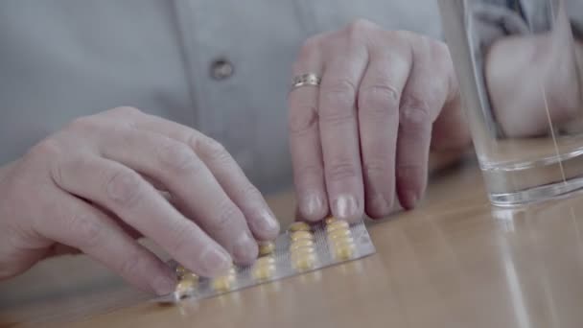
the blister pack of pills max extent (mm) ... 100
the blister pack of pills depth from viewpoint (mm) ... 548
